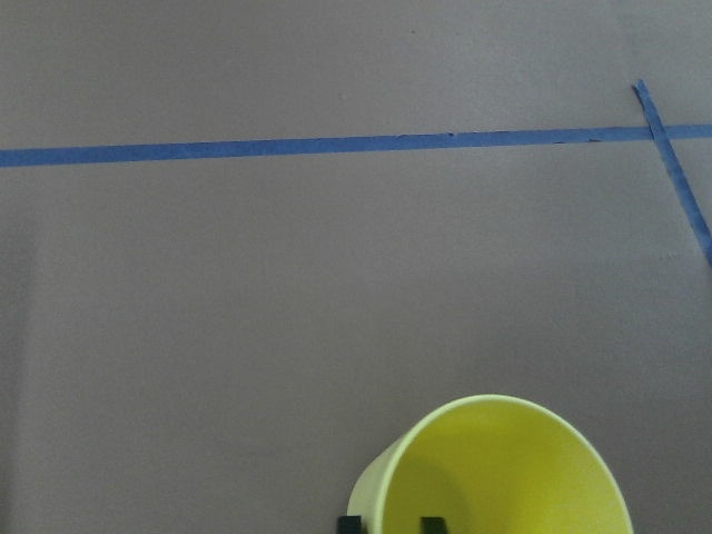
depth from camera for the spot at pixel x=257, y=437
It's about 8.7 in away.

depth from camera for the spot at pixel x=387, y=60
It's about 12.3 in away.

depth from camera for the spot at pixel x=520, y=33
It's about 13.3 in away.

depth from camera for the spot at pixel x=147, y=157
It's about 10.4 in away.

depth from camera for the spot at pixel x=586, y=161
It's about 12.0 in away.

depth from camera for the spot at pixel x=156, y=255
It's about 9.7 in away.

